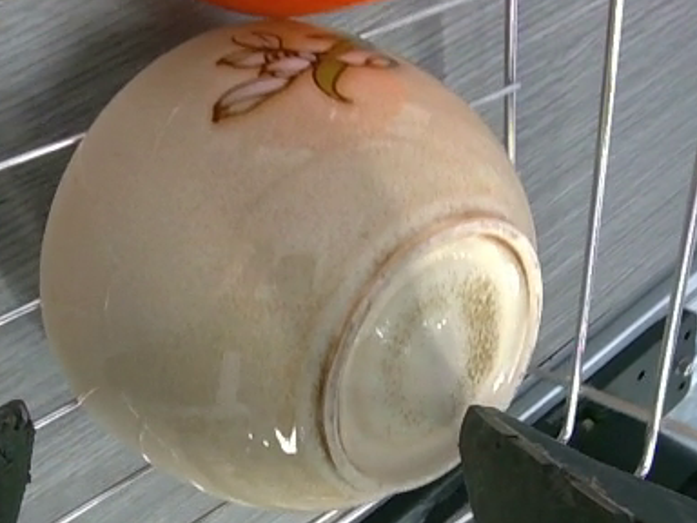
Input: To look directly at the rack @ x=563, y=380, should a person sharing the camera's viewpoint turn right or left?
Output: right
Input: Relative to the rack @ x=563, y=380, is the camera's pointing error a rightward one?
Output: no
